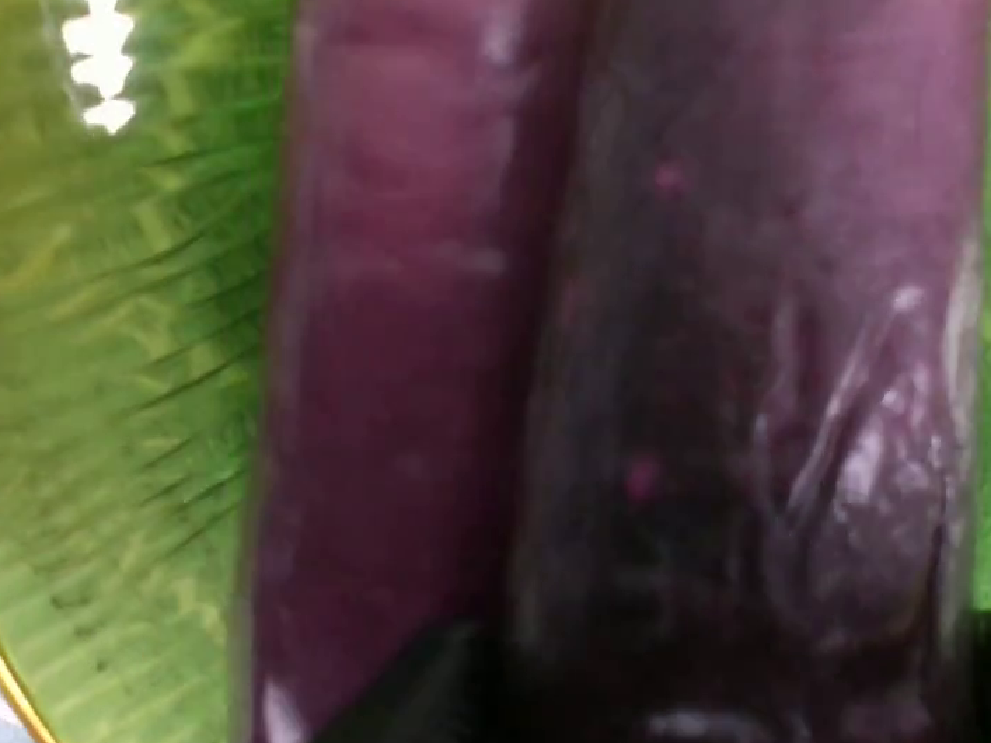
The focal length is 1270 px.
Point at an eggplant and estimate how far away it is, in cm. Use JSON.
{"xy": [739, 635], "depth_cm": 9.4}
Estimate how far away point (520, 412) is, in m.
0.11
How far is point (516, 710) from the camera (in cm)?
10.4
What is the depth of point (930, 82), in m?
0.10
